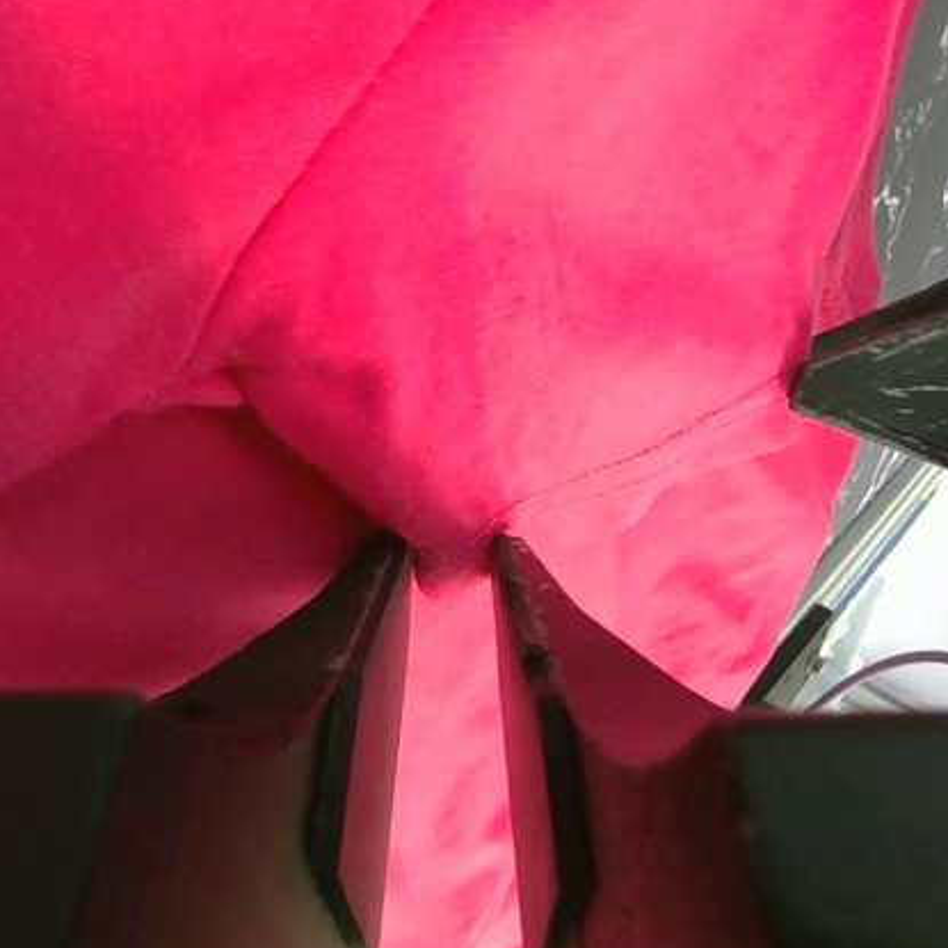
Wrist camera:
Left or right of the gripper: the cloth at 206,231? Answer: Left
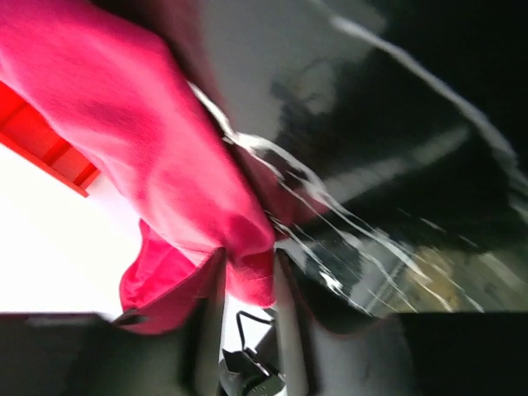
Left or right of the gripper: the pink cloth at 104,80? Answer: Left
